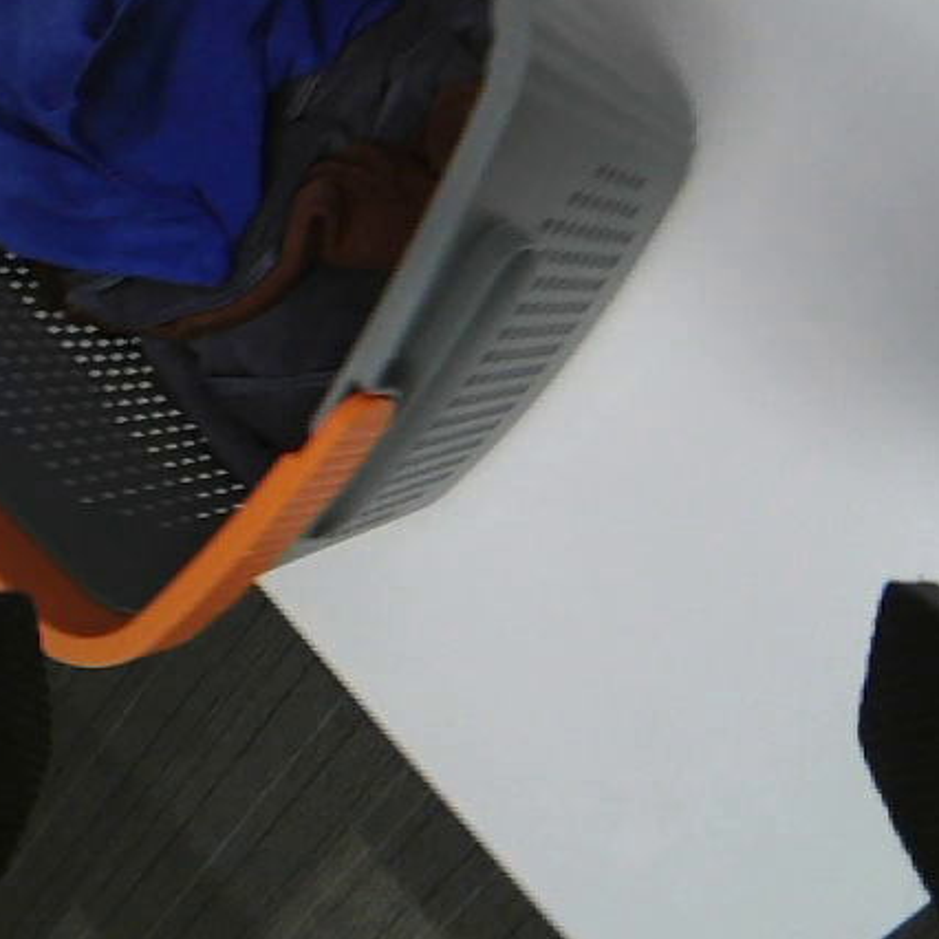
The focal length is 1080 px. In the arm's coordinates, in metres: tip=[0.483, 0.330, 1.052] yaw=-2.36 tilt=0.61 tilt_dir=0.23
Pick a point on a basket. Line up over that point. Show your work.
Basket: pixel (503, 274)
Where the gripper would land: (884, 428)
Gap right in the picture ~ -0.089 m
Gap up in the picture ~ 0.051 m
Picture right, in the arm's axes = (cos(yaw), sin(yaw)) = (cos(-2.36), sin(-2.36)) = (-0.710, -0.704)
Picture up, in the arm's axes = (-sin(yaw), cos(yaw)) = (0.704, -0.710)
Move = gap right * picture right + gap up * picture up = -0.089 * (-0.710, -0.704) + 0.051 * (0.704, -0.710) = (0.099, 0.026) m
New position = tip + move = (0.483, 0.330) + (0.099, 0.026) = (0.582, 0.356) m
Distance to move = sqrt(0.099**2 + 0.026**2) = 0.102 m
Lined up already (within 0.02 m)? 0.102 >= 0.02, so no
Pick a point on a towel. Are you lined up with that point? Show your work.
Towel: pixel (153, 78)
Where the gripper would land: (884, 428)
Gap right in the picture ~ -0.266 m
Gap up in the picture ~ 0.131 m
Picture right, in the arm's axes = (cos(yaw), sin(yaw)) = (cos(-2.36), sin(-2.36)) = (-0.710, -0.704)
Picture up, in the arm's axes = (-sin(yaw), cos(yaw)) = (0.704, -0.710)
Move = gap right * picture right + gap up * picture up = -0.266 * (-0.710, -0.704) + 0.131 * (0.704, -0.710) = (0.281, 0.094) m
New position = tip + move = (0.483, 0.330) + (0.281, 0.094) = (0.764, 0.424) m
Distance to move = sqrt(0.281**2 + 0.094**2) = 0.296 m
Lined up (within 0.02 m)? 0.296 >= 0.02, so no
